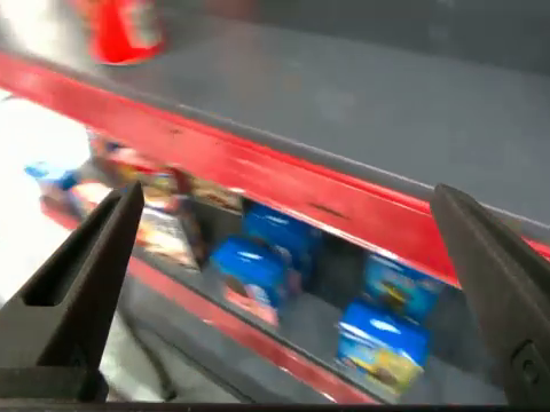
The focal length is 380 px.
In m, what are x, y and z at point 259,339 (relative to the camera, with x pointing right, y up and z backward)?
(-0.026, -0.215, -0.602)

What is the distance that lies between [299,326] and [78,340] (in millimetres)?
545

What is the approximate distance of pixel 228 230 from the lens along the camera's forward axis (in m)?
0.72

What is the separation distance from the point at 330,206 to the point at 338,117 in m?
0.07

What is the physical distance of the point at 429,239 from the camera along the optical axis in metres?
0.22

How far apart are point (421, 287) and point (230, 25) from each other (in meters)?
0.41

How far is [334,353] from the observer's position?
56.2 cm

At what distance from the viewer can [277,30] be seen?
0.36m

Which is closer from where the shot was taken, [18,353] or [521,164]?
[18,353]

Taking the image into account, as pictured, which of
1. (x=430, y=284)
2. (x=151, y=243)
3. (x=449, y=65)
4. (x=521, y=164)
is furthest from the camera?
(x=151, y=243)

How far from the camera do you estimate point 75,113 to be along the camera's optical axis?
354 millimetres

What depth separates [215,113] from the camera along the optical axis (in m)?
0.28

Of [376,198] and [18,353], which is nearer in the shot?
[18,353]

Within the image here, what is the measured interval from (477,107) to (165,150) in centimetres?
23.4

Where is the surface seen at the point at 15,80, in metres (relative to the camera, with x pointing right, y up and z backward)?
(-0.278, 0.134, -0.388)

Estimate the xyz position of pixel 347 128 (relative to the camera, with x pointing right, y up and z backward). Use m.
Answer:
(0.049, 0.052, -0.256)

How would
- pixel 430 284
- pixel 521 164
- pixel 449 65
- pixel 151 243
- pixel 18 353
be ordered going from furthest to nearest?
1. pixel 151 243
2. pixel 430 284
3. pixel 449 65
4. pixel 521 164
5. pixel 18 353

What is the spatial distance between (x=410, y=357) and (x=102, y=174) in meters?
0.69

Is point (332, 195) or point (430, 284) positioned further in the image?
point (430, 284)

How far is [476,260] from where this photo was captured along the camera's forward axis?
9.9 centimetres

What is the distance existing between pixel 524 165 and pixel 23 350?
0.25 metres

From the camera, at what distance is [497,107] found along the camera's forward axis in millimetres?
257

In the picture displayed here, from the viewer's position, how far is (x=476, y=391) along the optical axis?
0.52m
